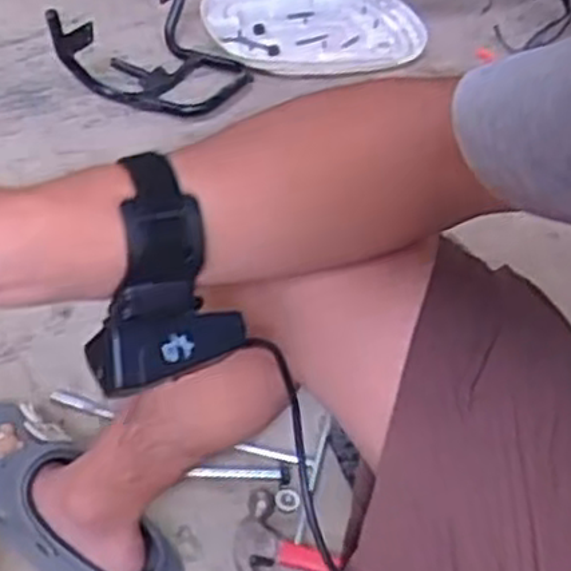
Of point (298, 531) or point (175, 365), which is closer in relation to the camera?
point (175, 365)

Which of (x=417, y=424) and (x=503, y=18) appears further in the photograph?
(x=503, y=18)

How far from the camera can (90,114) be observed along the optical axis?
1.300 metres

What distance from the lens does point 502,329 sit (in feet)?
1.601

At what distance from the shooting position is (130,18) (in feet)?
5.058

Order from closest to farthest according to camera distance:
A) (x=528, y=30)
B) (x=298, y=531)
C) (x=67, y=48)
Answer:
(x=298, y=531), (x=67, y=48), (x=528, y=30)

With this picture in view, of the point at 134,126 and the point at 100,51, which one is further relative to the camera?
the point at 100,51

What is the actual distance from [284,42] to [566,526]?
117.9 cm

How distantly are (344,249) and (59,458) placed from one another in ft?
1.416

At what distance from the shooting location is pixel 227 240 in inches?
15.85

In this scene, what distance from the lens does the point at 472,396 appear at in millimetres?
480

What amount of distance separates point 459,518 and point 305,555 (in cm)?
35.7

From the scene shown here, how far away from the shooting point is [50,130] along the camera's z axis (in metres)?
1.254

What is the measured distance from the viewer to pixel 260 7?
156.0 centimetres

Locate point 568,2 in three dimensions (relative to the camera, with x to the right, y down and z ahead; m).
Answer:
(0.467, -0.470, 1.538)

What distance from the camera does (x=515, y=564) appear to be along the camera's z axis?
0.472 m

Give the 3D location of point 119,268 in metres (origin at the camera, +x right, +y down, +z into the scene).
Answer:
(-0.072, -0.008, 0.388)

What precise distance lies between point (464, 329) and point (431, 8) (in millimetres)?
1324

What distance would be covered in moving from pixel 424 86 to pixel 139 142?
2.888 ft

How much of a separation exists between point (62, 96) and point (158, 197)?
0.994 meters

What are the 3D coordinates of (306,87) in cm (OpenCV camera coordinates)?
(3.3, -31.3, 143.0)

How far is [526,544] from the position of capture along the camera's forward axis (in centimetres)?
47.0

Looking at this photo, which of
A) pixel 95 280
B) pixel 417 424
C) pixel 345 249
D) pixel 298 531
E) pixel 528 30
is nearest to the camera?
pixel 95 280
